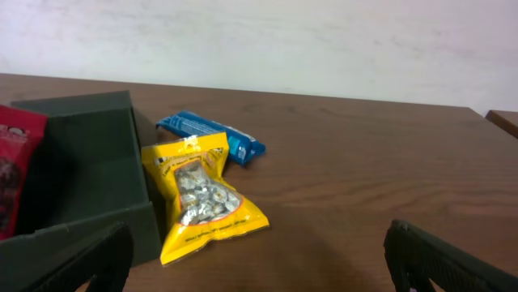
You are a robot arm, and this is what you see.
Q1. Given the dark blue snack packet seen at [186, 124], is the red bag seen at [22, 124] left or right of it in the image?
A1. Left

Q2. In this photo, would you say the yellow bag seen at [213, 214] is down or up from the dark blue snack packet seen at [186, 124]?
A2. Down

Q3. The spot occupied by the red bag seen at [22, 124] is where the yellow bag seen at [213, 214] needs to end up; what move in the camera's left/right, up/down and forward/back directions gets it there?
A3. Left by 7.9 in, then up by 3.6 in, then forward by 0.1 in

